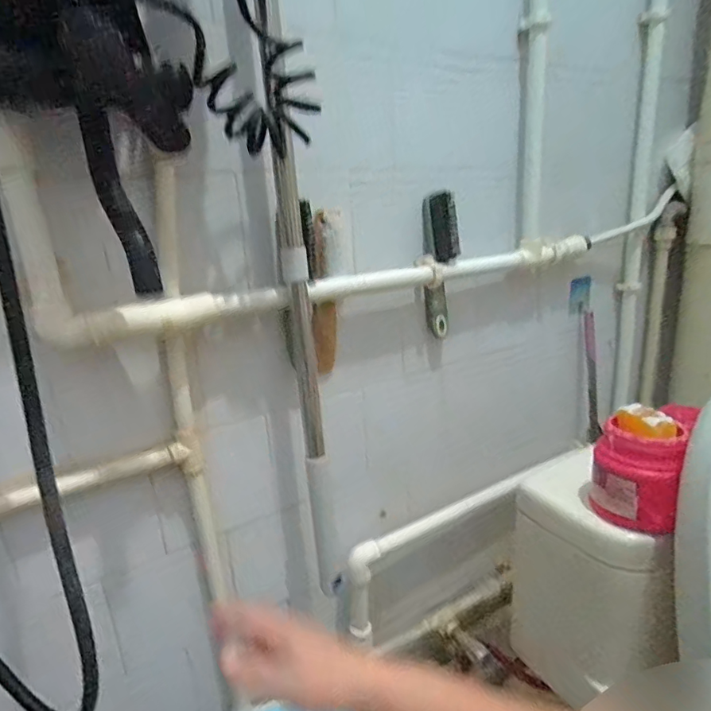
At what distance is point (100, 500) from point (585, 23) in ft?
4.164

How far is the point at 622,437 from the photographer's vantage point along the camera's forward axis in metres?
0.546

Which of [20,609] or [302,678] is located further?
[20,609]

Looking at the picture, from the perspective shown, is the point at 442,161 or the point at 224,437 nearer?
the point at 224,437

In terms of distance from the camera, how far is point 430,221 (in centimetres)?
70.0

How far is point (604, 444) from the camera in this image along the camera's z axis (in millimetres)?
559

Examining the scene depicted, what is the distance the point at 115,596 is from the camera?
23.40 inches

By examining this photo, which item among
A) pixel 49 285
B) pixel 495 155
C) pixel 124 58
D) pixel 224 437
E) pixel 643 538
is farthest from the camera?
pixel 495 155

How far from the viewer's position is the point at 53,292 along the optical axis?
47.3cm

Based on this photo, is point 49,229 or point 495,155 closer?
point 49,229

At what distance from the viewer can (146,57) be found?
0.430 m

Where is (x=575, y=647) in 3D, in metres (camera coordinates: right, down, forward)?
(0.288, 0.383, 0.640)

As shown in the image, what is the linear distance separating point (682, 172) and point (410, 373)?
71.9 centimetres

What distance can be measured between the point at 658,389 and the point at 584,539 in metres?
0.774

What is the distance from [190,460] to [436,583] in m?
0.626

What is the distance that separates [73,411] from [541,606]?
642 millimetres

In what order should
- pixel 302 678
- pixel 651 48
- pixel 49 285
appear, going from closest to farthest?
pixel 302 678, pixel 49 285, pixel 651 48

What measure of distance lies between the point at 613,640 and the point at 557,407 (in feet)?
1.598

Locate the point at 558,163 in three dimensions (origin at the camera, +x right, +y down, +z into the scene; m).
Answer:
(0.445, -0.421, 1.069)

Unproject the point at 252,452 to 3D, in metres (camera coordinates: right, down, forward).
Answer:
(-0.137, 0.130, 0.651)

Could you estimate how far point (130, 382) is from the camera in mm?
550

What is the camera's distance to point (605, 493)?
56.4 cm

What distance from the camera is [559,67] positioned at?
111.5cm
